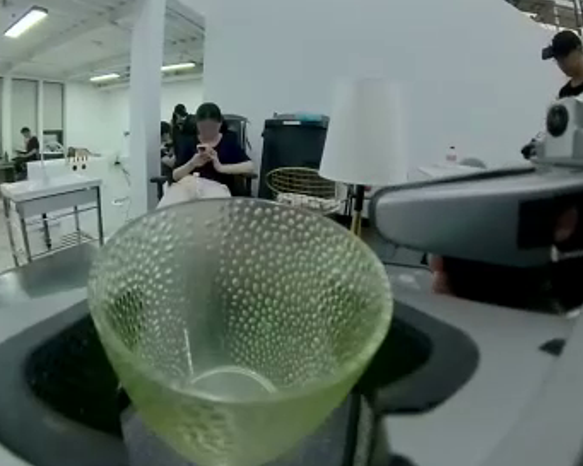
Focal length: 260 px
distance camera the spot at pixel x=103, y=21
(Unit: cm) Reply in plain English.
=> In camera coordinates, the spot at pixel x=103, y=21 has a depth of 203.5 centimeters.
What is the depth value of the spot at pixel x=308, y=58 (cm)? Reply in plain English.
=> The estimated depth of the spot at pixel x=308, y=58 from the camera is 225.1 centimeters.
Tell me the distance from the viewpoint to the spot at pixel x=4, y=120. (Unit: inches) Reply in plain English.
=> The camera is separated from the spot at pixel x=4, y=120 by 117.6 inches.
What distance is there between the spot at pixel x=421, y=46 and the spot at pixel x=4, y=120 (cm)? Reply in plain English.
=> The spot at pixel x=421, y=46 and the spot at pixel x=4, y=120 sit about 743.2 centimeters from each other.
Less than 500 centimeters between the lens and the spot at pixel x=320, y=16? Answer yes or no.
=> yes
